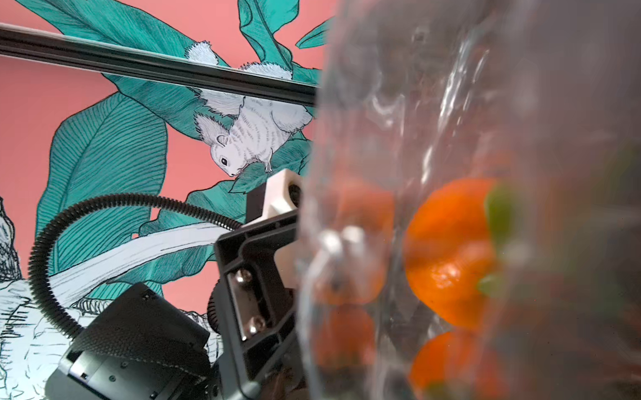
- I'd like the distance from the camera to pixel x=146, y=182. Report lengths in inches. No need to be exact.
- 22 inches
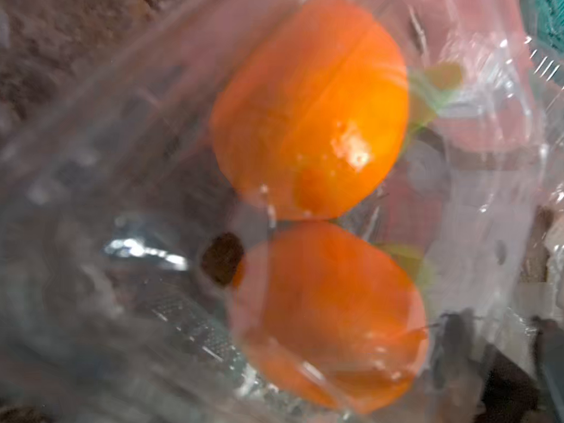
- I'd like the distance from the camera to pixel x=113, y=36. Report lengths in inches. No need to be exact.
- 5 inches
